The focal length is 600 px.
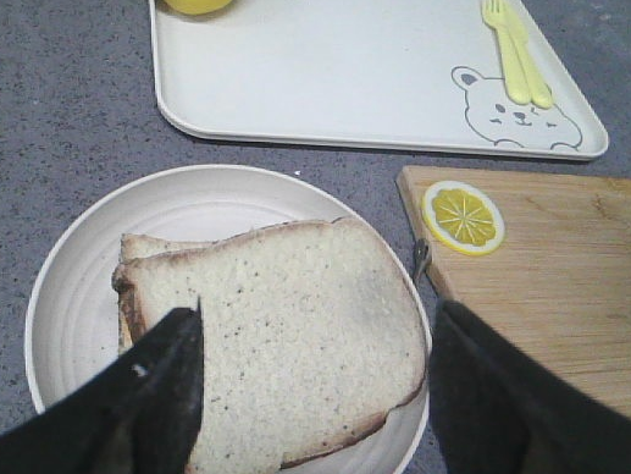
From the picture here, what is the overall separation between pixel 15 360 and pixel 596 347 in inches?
12.51

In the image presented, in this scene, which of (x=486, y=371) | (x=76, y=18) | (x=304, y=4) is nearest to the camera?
(x=486, y=371)

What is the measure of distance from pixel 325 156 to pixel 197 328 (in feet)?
1.023

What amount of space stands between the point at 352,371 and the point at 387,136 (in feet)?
0.693

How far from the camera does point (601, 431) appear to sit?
0.246 feet

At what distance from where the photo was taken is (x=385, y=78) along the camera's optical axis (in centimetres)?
48.0

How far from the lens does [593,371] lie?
1.165ft

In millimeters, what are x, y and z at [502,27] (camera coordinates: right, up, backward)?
(180, 202, -571)

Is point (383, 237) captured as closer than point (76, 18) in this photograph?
Yes

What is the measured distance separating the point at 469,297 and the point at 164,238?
0.180 metres

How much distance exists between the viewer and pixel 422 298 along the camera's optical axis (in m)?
0.365

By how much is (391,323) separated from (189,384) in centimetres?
20.2

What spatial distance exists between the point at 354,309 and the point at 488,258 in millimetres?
128

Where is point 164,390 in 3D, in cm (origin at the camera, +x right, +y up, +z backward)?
(-2.3, -2.3, -9.2)

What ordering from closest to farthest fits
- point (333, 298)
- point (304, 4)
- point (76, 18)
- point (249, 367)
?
point (249, 367) < point (333, 298) < point (76, 18) < point (304, 4)

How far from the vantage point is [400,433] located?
0.997 ft

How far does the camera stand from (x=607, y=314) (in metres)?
0.384

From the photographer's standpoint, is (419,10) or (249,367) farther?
(419,10)

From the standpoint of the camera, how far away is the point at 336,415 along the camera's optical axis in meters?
0.264

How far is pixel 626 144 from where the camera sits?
53.2 centimetres

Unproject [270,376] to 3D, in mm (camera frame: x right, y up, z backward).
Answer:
(-19, -59, -260)

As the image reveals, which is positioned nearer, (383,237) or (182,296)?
(182,296)

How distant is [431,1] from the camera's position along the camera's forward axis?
572 millimetres
